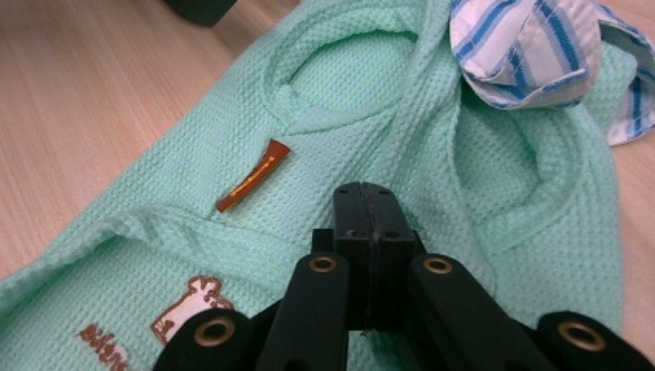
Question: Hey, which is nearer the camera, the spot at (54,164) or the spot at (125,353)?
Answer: spot at (125,353)

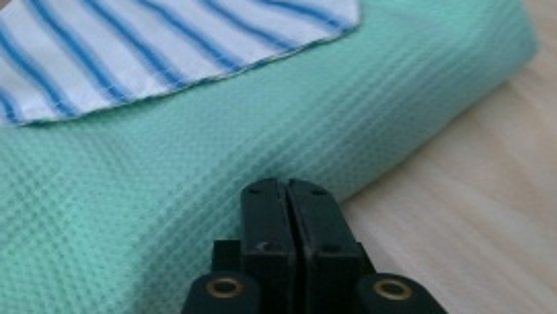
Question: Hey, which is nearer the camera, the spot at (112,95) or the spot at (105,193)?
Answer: spot at (105,193)

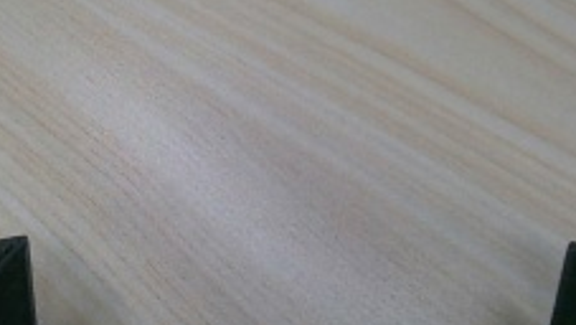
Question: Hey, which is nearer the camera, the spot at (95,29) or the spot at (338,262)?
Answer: spot at (338,262)

